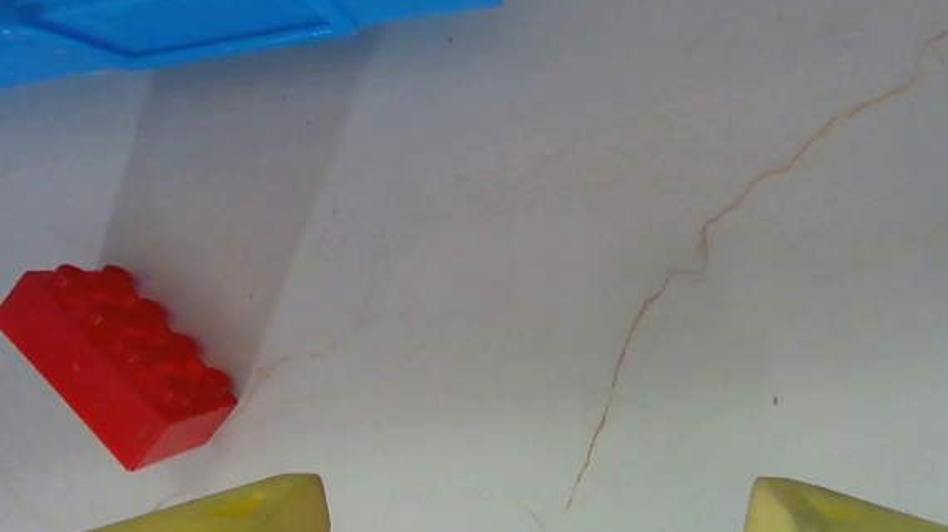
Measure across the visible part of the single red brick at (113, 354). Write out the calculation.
Real size: about 6.9 cm
Opposite edges: (34, 272), (198, 444)
Size in the image = sqrt((198 - 34)^2 + (444 - 272)^2) = 238 px
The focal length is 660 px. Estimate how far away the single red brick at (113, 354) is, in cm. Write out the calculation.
Distance from the camera = focal length * real size / size in the image = 660 * 6.9 / 238 = 19.1 cm
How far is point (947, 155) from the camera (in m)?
0.165
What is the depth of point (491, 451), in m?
0.190
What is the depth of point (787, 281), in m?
0.173
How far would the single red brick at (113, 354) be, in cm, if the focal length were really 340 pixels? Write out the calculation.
Distance from the camera = focal length * real size / size in the image = 340 * 6.9 / 238 = 9.9 cm
